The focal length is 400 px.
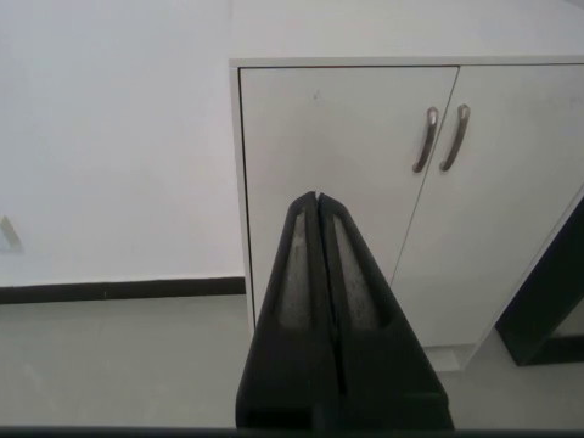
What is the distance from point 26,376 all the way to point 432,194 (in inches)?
35.06

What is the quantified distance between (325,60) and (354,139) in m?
0.097

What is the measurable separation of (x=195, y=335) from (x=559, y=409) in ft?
2.633

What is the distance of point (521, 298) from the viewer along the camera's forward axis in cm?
85.2

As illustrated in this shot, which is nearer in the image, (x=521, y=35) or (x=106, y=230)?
(x=521, y=35)

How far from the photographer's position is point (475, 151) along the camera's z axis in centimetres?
47.1

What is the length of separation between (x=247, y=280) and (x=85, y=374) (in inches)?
20.60

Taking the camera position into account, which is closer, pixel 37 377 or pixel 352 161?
pixel 352 161

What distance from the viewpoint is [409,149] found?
458 mm

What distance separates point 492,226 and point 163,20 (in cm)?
54.9

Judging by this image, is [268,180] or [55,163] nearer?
[268,180]

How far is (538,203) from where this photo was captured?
1.771ft

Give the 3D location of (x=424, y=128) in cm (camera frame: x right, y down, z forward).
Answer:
(14.5, -10.0, 44.2)

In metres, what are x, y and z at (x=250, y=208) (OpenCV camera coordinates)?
(-0.051, -0.013, 0.480)

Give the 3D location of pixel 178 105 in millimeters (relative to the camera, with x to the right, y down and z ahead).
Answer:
(-186, -186, 648)

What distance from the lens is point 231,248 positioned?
88.5 cm

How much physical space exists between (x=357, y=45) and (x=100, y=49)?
0.402m

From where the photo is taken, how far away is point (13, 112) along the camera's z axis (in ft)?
2.073

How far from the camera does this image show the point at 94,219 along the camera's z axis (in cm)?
79.5

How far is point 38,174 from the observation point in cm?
71.3

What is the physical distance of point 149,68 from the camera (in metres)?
0.605

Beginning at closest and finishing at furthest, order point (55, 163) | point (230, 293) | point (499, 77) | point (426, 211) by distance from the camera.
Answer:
point (499, 77), point (426, 211), point (55, 163), point (230, 293)

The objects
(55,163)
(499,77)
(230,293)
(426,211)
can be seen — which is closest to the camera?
(499,77)
